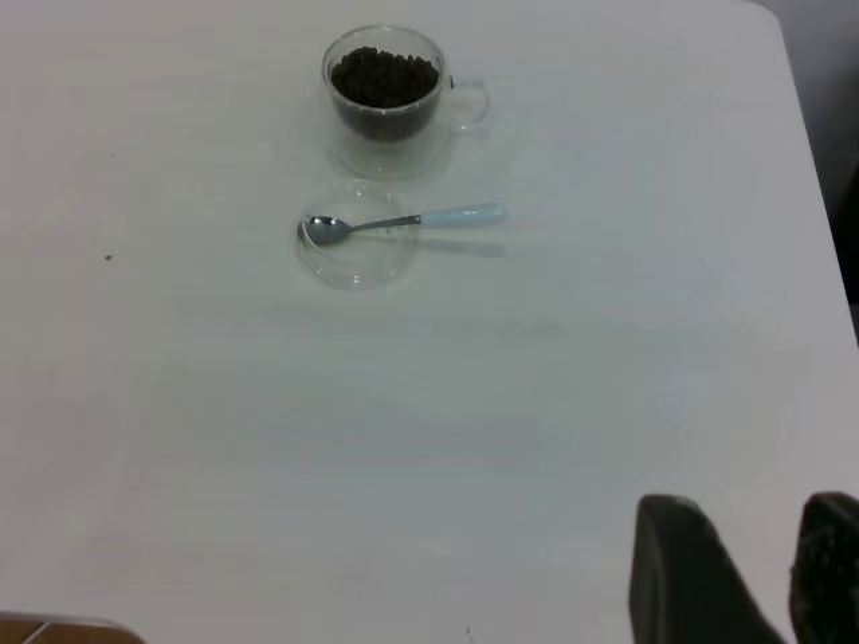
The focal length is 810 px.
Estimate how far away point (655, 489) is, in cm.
49.4
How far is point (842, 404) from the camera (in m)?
0.526
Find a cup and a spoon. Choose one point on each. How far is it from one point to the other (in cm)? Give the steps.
Cup: pixel (377, 141), depth: about 58.9 cm
Spoon: pixel (326, 231), depth: about 58.2 cm
Difference across the image: about 7.5 cm
Depth difference = 58.9 - 58.2 = 0.7 cm
Total distance = sqrt(difference across the image^2 + depth difference^2) = sqrt(7.5^2 + 0.7^2) = 7.5 cm
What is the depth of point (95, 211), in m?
0.589
